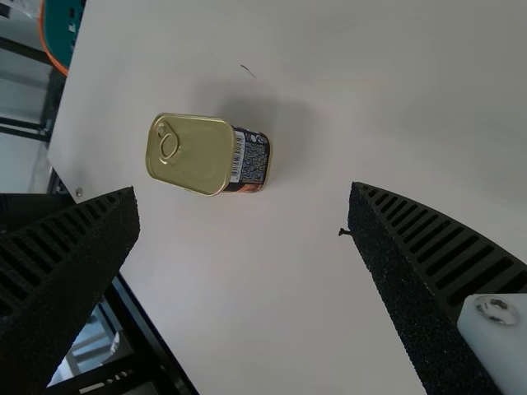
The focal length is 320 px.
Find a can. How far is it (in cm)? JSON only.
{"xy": [203, 155], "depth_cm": 24.2}
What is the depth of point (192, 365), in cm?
31.6
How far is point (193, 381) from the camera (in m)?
0.314
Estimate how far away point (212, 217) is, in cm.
30.2
